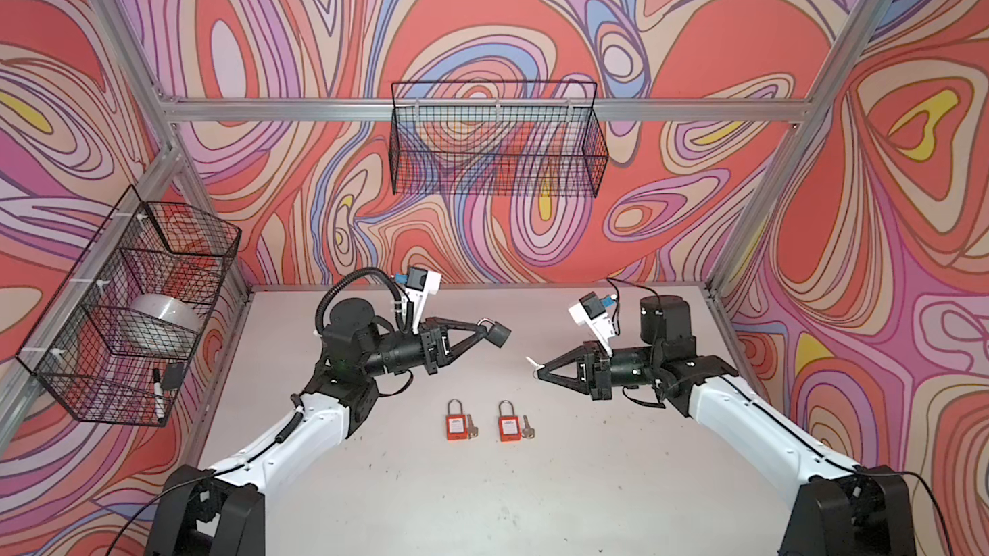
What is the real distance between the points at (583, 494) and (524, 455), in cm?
13.0
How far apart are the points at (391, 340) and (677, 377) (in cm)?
38.2
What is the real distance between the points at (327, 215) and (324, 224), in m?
0.028
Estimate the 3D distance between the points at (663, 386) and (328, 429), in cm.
43.2
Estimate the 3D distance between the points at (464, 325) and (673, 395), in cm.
29.5
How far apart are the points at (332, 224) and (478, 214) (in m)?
0.338
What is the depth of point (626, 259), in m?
1.235
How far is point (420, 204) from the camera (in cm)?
111.2
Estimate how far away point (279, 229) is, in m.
1.140
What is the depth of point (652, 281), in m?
1.291
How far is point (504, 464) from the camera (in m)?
0.937
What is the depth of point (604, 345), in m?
0.710
